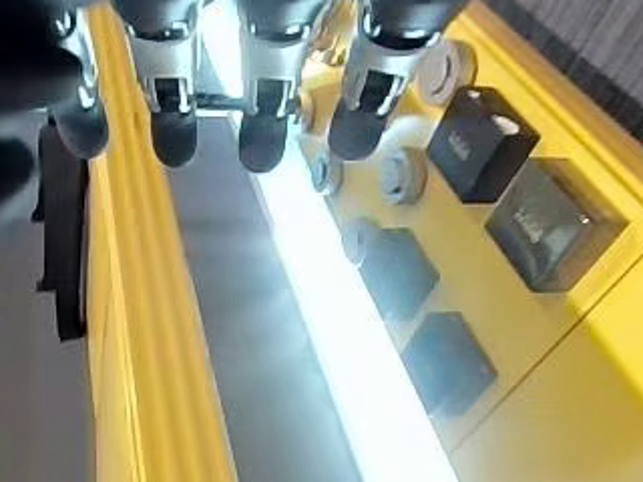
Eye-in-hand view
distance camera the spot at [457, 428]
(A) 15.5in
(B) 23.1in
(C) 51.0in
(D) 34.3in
(D)

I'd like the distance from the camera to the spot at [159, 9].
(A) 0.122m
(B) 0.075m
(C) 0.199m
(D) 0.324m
(A)

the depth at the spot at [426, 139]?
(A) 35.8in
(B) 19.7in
(A)

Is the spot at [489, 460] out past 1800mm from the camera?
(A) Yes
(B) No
(B)

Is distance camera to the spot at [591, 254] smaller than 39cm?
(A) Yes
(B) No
(B)

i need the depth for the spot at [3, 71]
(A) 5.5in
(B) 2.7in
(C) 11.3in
(B)

